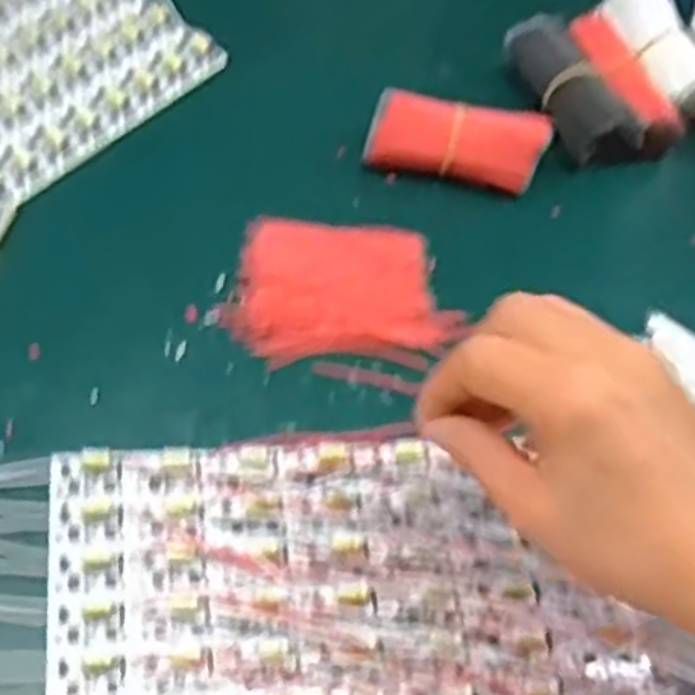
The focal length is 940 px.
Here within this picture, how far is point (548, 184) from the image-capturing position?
548mm

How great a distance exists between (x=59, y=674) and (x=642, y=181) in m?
0.407

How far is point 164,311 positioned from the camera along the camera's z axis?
456mm

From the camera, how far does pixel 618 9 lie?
0.609 meters

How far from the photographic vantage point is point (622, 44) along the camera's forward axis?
598 millimetres

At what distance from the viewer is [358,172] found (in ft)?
1.754

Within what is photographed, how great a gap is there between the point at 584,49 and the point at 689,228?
0.401ft

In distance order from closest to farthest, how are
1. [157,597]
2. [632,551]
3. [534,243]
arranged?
[632,551]
[157,597]
[534,243]

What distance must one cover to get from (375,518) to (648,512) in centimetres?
13.5

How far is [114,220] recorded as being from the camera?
482 millimetres

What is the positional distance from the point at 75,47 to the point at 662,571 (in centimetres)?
42.8

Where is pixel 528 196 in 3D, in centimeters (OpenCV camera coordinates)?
(9.6, -7.8, 54.2)

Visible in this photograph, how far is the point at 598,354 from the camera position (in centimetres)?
31.2

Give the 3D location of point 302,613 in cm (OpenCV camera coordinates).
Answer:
(-1.8, 10.8, 37.1)

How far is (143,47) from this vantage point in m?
0.560

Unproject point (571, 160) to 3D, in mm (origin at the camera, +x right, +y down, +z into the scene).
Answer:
(119, -98, 550)

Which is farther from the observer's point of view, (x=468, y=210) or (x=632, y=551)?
(x=468, y=210)

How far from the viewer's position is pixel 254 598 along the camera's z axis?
37.1 cm

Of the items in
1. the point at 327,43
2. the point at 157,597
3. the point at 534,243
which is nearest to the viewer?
the point at 157,597

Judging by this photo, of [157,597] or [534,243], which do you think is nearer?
[157,597]

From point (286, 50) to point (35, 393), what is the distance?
0.903 feet

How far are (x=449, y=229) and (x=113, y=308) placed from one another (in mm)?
183
